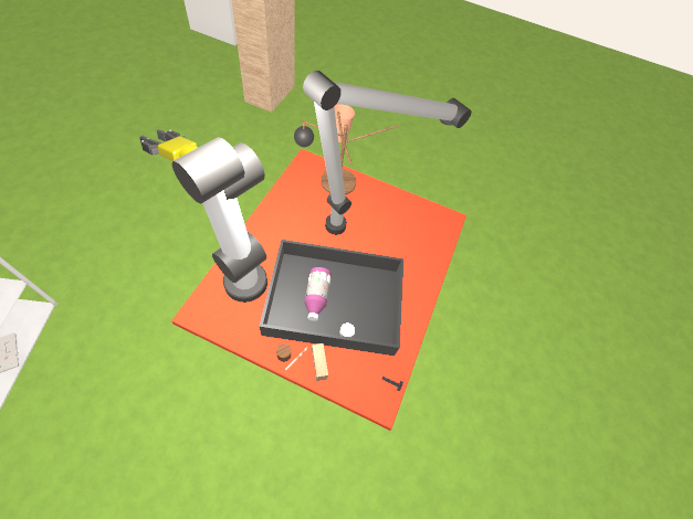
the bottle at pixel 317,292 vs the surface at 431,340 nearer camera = The bottle at pixel 317,292.
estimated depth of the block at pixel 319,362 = 1.07 m.
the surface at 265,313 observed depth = 1.10 m.
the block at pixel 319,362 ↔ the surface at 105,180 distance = 2.18 m.
